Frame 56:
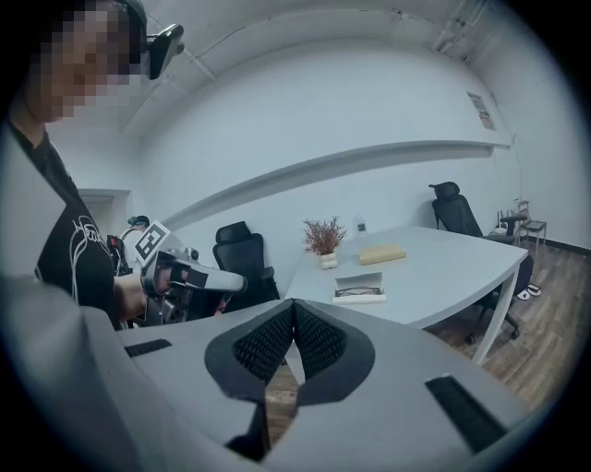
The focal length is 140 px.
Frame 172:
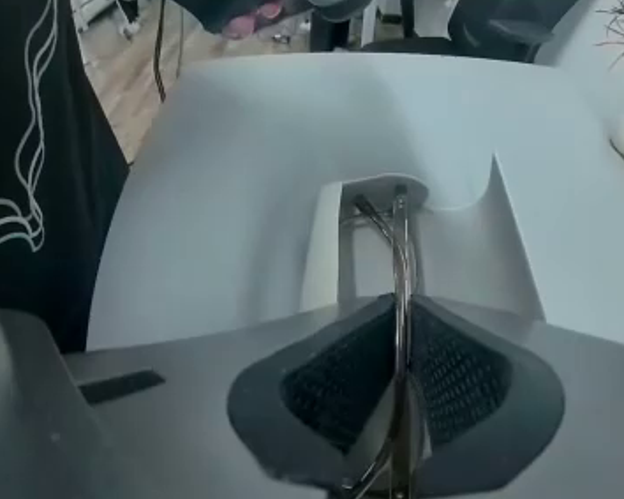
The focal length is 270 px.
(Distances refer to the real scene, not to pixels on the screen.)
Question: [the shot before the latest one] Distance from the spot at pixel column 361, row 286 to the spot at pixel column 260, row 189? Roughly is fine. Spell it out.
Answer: Forty-eight inches

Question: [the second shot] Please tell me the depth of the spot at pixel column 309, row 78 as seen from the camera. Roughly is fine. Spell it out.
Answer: Nine inches

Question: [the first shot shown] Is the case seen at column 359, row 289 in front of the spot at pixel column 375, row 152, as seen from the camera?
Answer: Yes

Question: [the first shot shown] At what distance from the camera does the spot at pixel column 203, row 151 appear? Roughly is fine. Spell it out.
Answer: Forty-eight inches

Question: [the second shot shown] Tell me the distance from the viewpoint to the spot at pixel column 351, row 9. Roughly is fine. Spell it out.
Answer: Three inches

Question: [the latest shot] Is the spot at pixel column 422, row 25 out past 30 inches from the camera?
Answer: Yes

